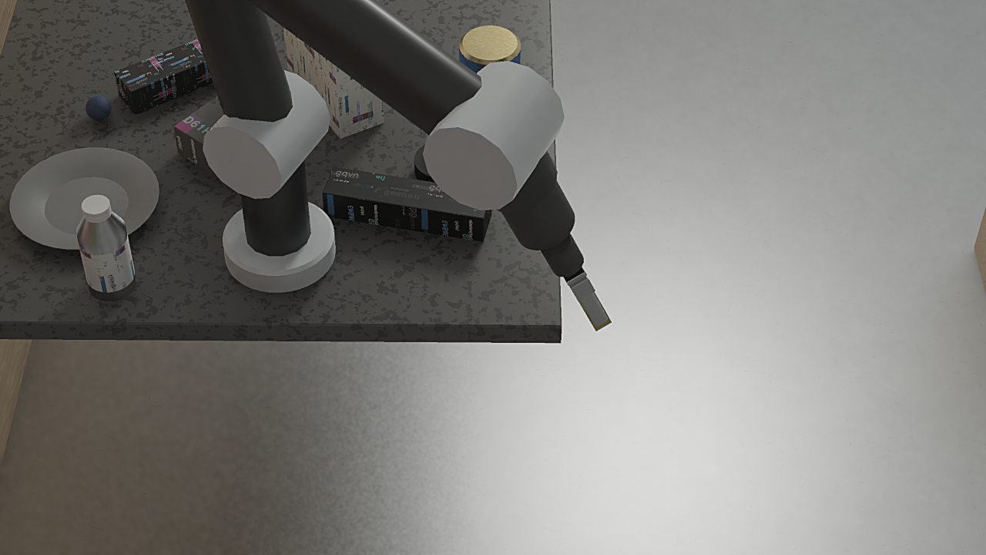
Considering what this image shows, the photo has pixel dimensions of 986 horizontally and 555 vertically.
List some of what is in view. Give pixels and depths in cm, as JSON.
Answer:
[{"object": "box", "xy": [400, 204], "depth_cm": 201.3}, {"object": "ball", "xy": [98, 108], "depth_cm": 214.5}]

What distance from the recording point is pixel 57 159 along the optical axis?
2.094 metres

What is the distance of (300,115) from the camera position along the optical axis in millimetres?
1852

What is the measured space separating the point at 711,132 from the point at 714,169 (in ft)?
0.330

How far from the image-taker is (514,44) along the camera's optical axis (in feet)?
6.903

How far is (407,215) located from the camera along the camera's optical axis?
6.635 ft

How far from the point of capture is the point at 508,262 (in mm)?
2005

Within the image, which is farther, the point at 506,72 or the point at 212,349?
the point at 212,349

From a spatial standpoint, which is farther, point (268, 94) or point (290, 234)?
point (290, 234)

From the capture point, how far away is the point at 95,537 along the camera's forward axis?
8.722 ft

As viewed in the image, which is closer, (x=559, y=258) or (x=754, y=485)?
(x=559, y=258)

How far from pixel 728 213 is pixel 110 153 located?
1.378 m

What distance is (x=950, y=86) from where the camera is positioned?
11.190 feet

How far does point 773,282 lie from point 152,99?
127.4cm

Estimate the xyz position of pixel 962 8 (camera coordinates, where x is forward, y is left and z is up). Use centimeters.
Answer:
(358.3, -95.8, 54.9)

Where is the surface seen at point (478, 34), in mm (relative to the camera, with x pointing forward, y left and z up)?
(2117, 17, 293)

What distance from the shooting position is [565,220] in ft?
5.584

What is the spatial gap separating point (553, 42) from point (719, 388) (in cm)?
93.0
